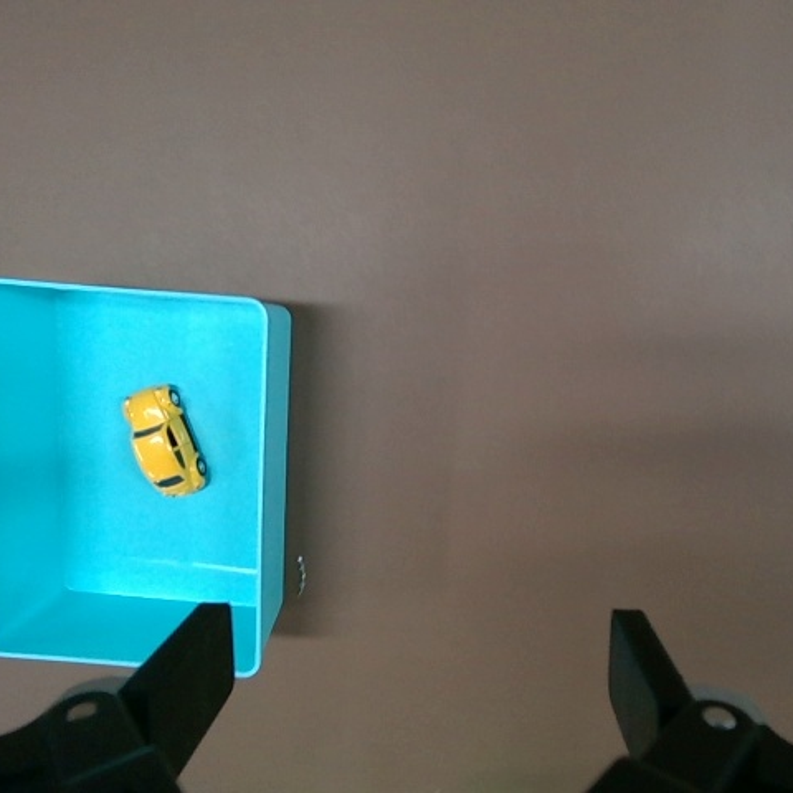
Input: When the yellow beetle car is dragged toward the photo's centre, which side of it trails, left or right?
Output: left
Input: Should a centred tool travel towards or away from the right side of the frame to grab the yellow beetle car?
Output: away from
